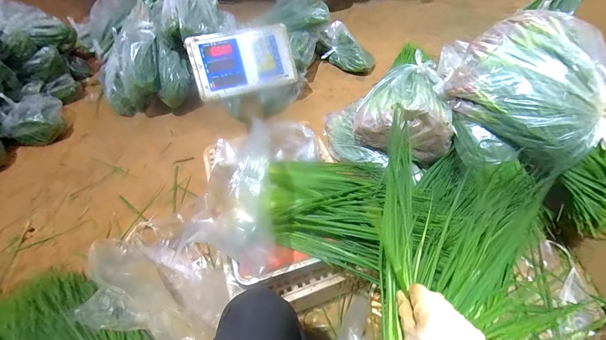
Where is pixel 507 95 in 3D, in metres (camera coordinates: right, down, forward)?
(0.527, -0.194, 0.717)

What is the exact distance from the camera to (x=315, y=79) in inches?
56.94

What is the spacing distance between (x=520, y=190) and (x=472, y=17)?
1.49 metres

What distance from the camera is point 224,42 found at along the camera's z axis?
2.115 ft

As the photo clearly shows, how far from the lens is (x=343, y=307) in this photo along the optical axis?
79.6cm

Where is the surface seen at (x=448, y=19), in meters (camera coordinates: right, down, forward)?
(0.955, -0.993, 1.825)

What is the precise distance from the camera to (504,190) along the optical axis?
791 millimetres

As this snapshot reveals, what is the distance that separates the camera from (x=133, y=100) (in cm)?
123.3

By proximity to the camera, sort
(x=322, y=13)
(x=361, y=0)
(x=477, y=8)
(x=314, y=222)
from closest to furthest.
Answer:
(x=314, y=222) < (x=322, y=13) < (x=477, y=8) < (x=361, y=0)

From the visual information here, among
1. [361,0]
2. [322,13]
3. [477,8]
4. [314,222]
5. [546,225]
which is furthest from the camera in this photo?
[361,0]

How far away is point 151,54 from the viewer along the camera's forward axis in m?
1.15

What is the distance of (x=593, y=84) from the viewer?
66.4cm

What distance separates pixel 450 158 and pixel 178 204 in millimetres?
950

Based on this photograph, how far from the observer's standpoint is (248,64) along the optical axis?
0.66m

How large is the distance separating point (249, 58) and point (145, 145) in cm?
78.0

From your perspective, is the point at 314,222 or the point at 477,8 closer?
the point at 314,222

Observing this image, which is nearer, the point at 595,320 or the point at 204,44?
the point at 204,44

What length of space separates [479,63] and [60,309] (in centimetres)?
128.5

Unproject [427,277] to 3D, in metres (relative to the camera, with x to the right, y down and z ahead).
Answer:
(0.378, 0.327, 0.838)

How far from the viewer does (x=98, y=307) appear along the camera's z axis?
0.73 metres

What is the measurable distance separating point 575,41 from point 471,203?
1.559 feet

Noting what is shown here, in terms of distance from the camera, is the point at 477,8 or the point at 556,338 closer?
the point at 556,338

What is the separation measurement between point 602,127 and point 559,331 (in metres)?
0.52
